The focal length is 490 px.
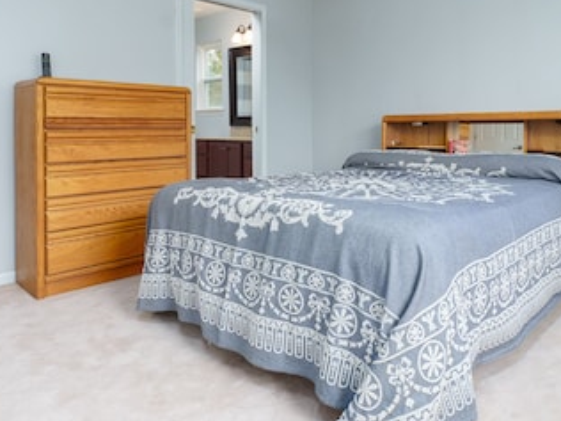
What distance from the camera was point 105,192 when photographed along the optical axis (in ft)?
9.51

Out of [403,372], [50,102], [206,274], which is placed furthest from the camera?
[50,102]

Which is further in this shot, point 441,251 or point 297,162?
point 297,162

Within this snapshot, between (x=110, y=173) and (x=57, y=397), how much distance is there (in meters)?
1.43

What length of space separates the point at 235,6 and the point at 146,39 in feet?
2.96

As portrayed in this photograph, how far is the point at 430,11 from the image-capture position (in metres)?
3.59

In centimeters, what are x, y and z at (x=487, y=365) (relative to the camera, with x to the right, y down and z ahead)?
(78, 57, 188)

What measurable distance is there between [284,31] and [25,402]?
353 cm

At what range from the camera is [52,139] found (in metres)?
2.66

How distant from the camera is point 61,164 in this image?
271 centimetres

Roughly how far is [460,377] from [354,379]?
302 mm

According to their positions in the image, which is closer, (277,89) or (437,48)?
(437,48)

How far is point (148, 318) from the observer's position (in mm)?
2418

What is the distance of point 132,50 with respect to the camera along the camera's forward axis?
3379 millimetres

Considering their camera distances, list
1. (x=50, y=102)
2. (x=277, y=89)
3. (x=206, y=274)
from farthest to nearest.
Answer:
(x=277, y=89), (x=50, y=102), (x=206, y=274)

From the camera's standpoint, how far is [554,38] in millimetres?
2963

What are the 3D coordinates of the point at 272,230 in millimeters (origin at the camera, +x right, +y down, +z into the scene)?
(-22, 59, 1739)

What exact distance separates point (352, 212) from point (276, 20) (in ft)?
10.4

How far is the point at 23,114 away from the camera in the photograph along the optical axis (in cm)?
277

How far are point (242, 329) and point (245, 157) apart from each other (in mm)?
3206

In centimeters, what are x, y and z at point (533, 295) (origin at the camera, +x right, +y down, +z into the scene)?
(101, 33, 194)

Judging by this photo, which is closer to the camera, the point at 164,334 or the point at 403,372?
the point at 403,372

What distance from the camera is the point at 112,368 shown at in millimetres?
1939
